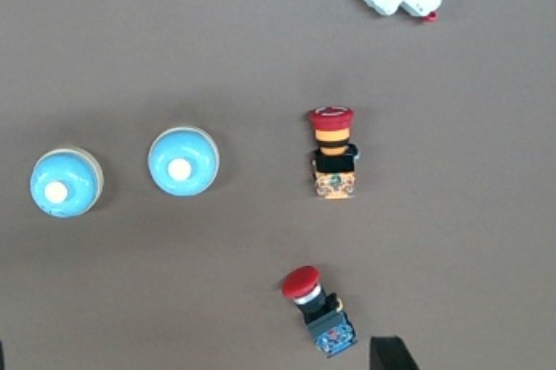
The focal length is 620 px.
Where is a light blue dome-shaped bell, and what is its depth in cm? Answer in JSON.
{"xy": [66, 173], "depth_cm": 53.2}
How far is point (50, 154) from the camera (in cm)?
54.6
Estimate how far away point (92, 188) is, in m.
0.54
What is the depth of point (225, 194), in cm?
57.1
